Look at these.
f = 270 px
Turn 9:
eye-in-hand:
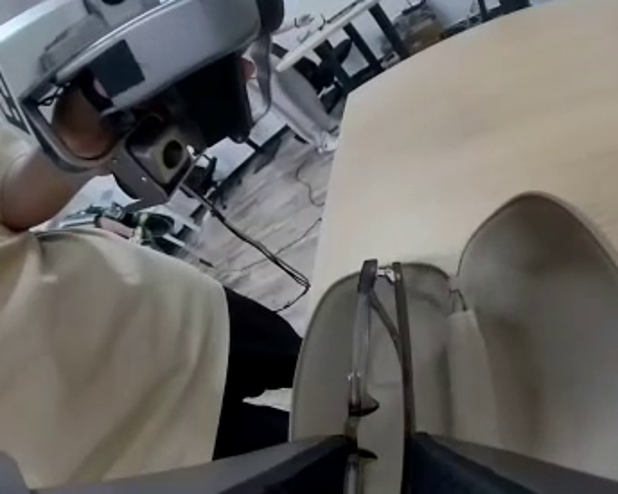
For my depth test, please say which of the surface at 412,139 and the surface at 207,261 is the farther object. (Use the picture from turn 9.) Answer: The surface at 207,261.
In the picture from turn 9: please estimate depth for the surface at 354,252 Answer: 23.5 cm.
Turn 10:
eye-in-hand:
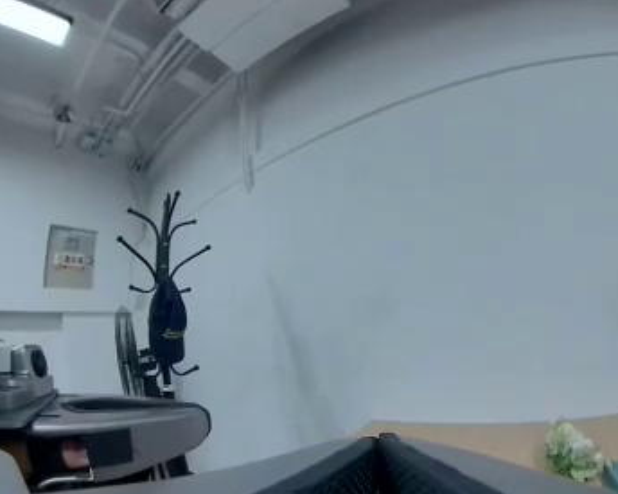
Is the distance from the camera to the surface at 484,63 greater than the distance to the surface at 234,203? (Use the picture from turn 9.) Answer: No.
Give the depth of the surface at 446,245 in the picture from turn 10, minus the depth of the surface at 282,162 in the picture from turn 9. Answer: -165.6 cm.
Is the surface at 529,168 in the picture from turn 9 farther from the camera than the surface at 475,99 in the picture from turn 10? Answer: No.
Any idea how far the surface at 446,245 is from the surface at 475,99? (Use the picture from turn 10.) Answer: 75.8 cm.
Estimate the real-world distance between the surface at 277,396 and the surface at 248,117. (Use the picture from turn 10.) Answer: 213.2 cm.
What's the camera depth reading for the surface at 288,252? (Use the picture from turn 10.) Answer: 162.0 cm.
